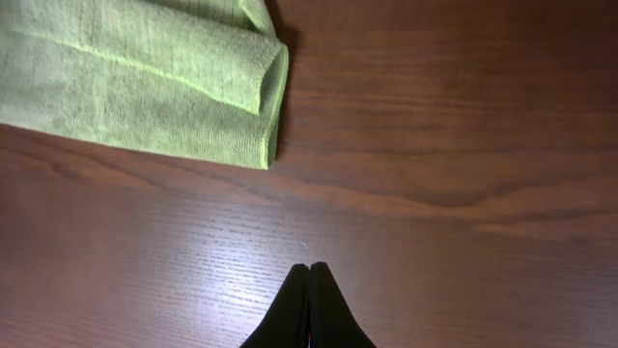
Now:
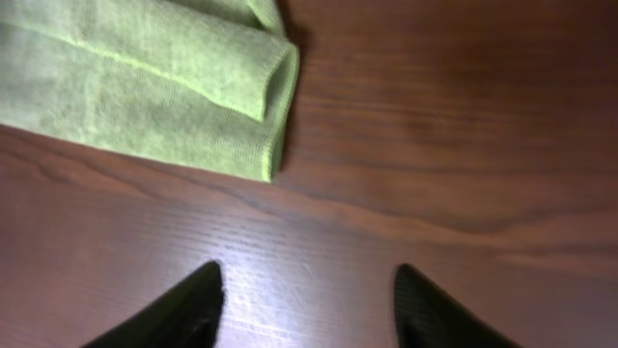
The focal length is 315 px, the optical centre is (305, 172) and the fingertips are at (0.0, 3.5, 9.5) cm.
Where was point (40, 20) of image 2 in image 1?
[47, 28]
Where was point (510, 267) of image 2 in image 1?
[481, 235]
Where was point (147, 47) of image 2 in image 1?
[150, 51]
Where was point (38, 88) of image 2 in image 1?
[48, 91]
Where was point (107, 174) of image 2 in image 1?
[117, 169]
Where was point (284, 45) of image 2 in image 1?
[276, 46]
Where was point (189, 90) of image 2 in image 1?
[191, 88]
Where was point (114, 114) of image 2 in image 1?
[122, 113]
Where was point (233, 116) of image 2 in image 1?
[232, 111]
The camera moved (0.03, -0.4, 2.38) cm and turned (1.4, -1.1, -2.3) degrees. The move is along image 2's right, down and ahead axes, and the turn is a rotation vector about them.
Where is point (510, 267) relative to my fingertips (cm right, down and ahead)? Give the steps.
In image 1: (481, 235)
Lens distortion: small
With the camera's turn undone = (481, 235) rotated by (-1.4, 1.1, 2.3) degrees = (487, 251)
Disparity in x = 487 - 510 = -23 px
Pixels from centre = 487 - 305 = 182 px
Depth = (focal length * move right - pixels from centre * move ahead) / disparity = (315 * 0.03 - 182 * 2.38) / (-23) = (9.45 - 433.16) / (-23) = -423.71 / (-23) = 18.4 cm
Right of the camera = (x - centre x) * depth / focal length = (510 - 305) * 18.4 / 315 = 12.0 cm
Down from the camera = (y - centre y) * depth / focal length = (267 - 172) * 18.4 / 315 = 5.5 cm
From the fingertips = (right, down, depth) - fingertips = (12.0, 5.5, 18.4) - (0.0, 3.5, 9.5) = (12.0, 2.0, 8.9) cm
Between the fingers? no
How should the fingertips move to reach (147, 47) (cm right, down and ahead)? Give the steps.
In image 1: (150, 51)
Lens distortion: small
With the camera's turn undone = (150, 51) rotated by (-1.4, 1.1, 2.3) degrees = (164, 55)
Disparity in x = 164 - 147 = 17 px
Pixels from centre = 164 - 305 = -141 px
Depth = (focal length * move right - pixels from centre * move ahead) / disparity = (315 * 0.03 - (-141) * 2.38) / 17 = (9.45 - (-335.58)) / 17 = 345.03 / 17 = 20.3 cm
Right of the camera: about -10.4 cm
Down from the camera: about -8.1 cm
From the fingertips = (right, down, depth) - fingertips = (-10.4, -8.1, 20.3) - (0.0, 3.5, 9.5) = (-10.4, -11.6, 10.8) cm
Between the fingers? no
